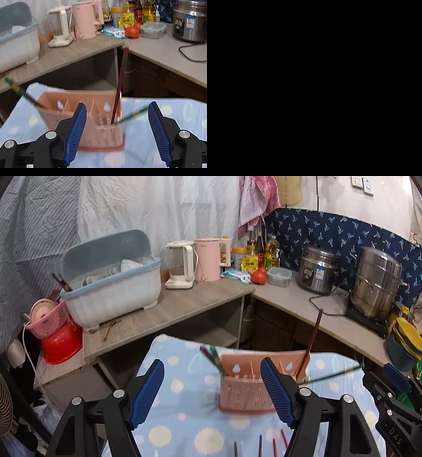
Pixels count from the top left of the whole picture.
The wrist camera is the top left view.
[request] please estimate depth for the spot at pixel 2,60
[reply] approx. 58.4 centimetres
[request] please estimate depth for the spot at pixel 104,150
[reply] approx. 34.4 centimetres
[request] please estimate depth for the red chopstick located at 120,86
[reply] approx. 29.6 centimetres
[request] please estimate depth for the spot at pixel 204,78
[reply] approx. 48.1 centimetres
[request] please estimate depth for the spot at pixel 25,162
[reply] approx. 6.8 centimetres
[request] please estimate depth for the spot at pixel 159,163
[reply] approx. 29.0 centimetres
